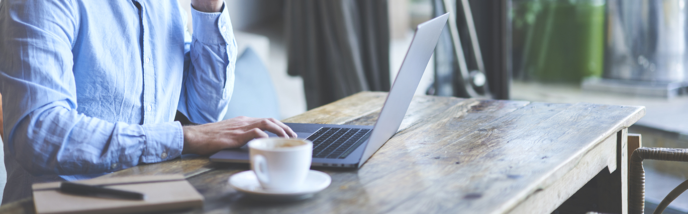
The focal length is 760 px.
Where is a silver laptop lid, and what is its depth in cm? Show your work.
Position in the image: (405, 83)
Endpoints: (360, 166), (445, 13)
Size in pixels = √((445 − 360)² + (166 − 13)²) = 175 px
Real size ≈ 25.5 cm
Depth = focal length × real size / size in pixels = 760 × 25.5 / 175 = 110.7 cm
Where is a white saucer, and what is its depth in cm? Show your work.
Position in the image: (263, 194)
Endpoints: (229, 184), (329, 185)
Size in pixels = √((329 − 229)² + (185 − 184)²) = 100 px
Real size ≈ 12.3 cm
Depth = focal length × real size / size in pixels = 760 × 12.3 / 100 = 93.5 cm
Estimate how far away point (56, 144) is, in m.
1.072
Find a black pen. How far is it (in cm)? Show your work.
Position in the image: (99, 191)
Endpoints: (60, 186), (145, 197)
Size in pixels = √((145 − 60)² + (197 − 186)²) = 86 px
Real size ≈ 10.3 cm
Depth = focal length × real size / size in pixels = 760 × 10.3 / 86 = 91.0 cm
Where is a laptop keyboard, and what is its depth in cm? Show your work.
Position in the image: (336, 141)
Endpoints: (313, 146), (369, 132)
Size in pixels = √((369 − 313)² + (146 − 132)²) = 58 px
Real size ≈ 9.1 cm
Depth = focal length × real size / size in pixels = 760 × 9.1 / 58 = 119.2 cm
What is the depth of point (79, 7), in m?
1.224
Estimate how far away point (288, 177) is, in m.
0.909
